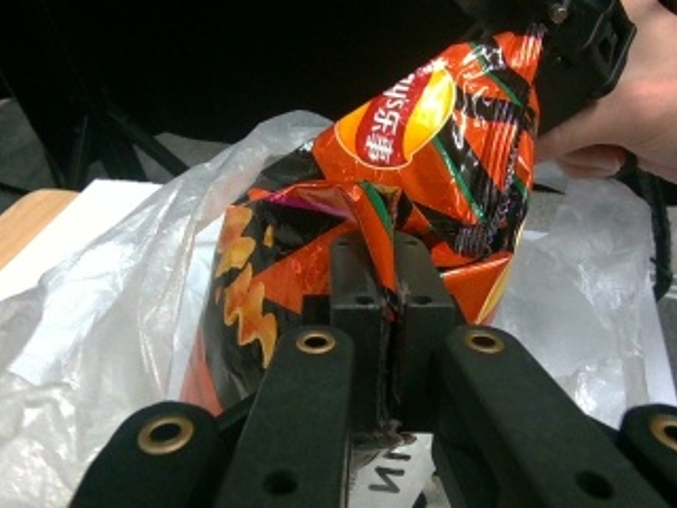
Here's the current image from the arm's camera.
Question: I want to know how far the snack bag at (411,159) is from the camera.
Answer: ~12.3 cm

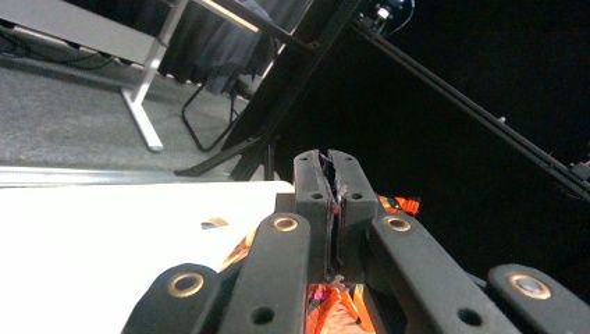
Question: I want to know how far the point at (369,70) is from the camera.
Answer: ~132.8 cm

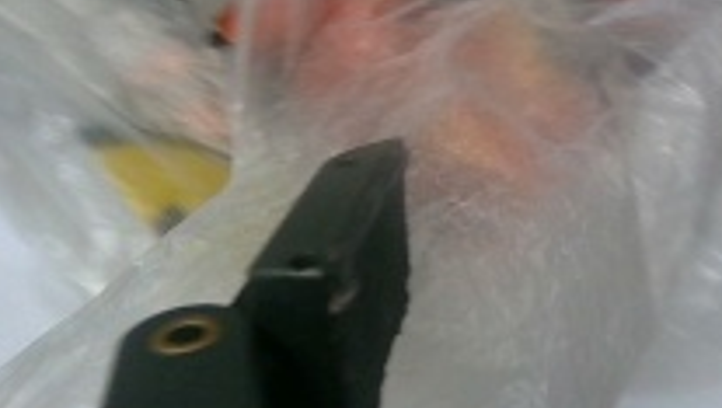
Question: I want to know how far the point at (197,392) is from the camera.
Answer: ~6.4 cm

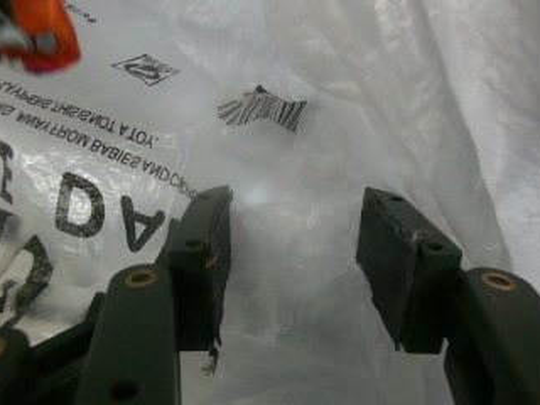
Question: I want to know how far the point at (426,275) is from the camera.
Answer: ~7.3 cm

